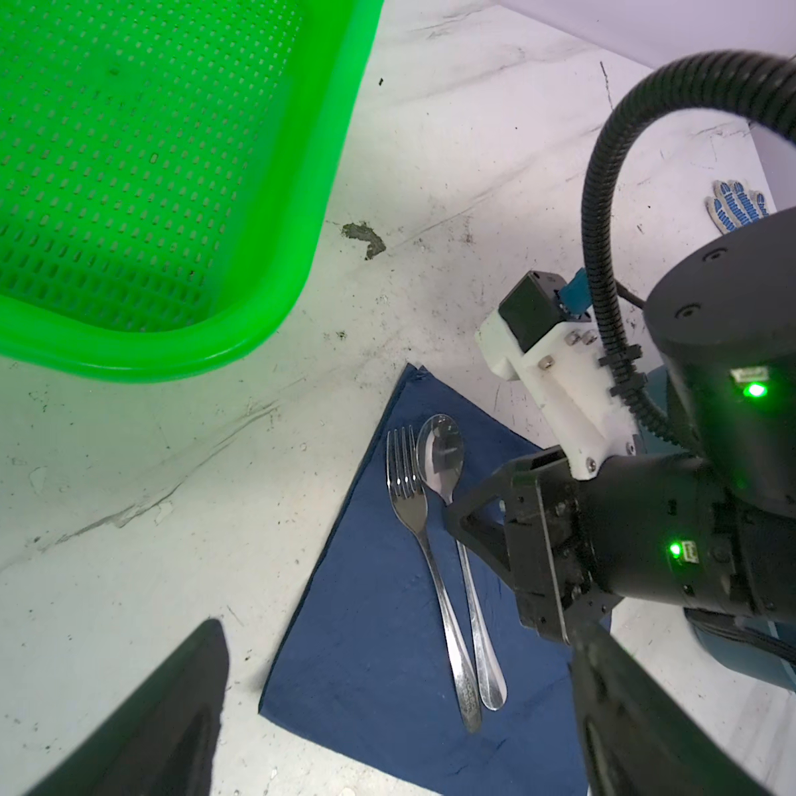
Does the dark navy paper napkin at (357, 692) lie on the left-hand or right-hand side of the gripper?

left

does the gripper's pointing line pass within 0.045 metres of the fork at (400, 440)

No

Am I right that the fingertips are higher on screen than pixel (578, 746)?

Yes

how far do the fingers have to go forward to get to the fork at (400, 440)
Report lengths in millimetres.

180

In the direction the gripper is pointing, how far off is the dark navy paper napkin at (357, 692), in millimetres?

84

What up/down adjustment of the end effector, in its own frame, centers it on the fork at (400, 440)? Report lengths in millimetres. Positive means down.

65

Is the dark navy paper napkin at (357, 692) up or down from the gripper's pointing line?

down

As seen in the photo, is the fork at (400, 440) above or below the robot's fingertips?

Above

